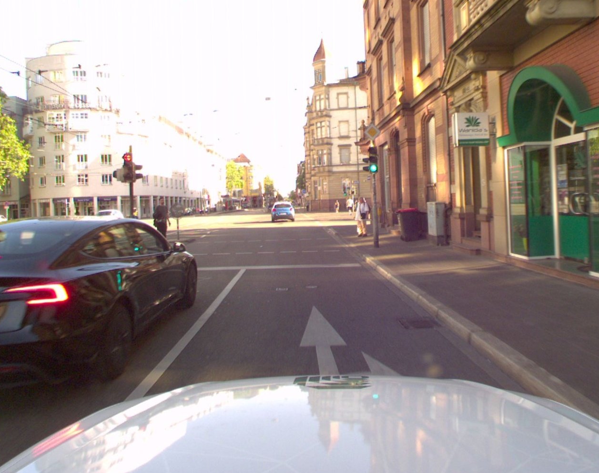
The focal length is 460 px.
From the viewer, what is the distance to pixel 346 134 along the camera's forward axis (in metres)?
64.0

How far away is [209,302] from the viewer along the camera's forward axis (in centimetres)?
750

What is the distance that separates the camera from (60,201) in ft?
206

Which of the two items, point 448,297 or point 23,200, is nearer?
point 448,297

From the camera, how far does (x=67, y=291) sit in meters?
3.70

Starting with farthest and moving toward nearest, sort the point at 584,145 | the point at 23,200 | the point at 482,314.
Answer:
the point at 23,200, the point at 584,145, the point at 482,314

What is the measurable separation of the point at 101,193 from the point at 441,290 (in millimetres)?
66159

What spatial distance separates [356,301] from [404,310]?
93 cm

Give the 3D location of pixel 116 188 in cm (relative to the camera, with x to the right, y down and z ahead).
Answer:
(-2563, -693, 6675)

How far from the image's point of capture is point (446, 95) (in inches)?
491

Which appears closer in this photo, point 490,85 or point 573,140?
point 573,140

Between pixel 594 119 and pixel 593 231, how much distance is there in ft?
5.53

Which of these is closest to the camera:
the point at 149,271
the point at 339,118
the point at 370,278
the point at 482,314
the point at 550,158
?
the point at 149,271

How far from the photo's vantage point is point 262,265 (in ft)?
38.2

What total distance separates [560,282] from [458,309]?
2383 millimetres

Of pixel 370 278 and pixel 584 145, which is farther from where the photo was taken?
pixel 370 278

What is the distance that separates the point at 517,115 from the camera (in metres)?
8.63

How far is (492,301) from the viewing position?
6.37 meters

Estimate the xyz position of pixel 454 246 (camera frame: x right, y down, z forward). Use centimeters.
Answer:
(413, 23, 1207)

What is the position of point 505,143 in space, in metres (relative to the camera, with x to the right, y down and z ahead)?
(4.18, -1.86, 9.01)

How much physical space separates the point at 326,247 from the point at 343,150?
50.5m

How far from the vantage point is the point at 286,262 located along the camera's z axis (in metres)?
12.0

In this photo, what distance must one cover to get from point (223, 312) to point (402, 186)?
12.2 meters
